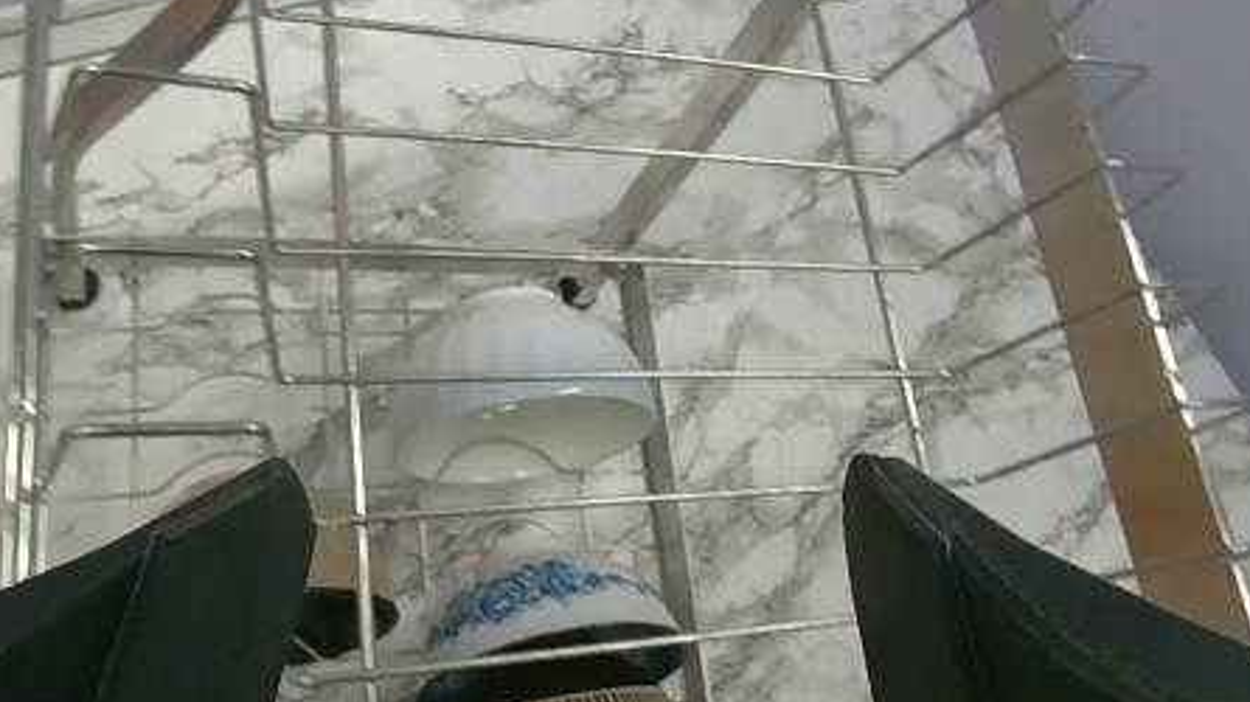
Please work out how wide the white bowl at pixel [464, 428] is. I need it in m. It's about 0.108 metres across.
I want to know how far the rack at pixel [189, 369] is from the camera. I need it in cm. I'd estimate 54.0 centimetres.
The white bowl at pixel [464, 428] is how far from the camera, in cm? Approximately 47.7 centimetres.
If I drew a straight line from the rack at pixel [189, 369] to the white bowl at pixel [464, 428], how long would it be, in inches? Straight line: 6.3 inches.
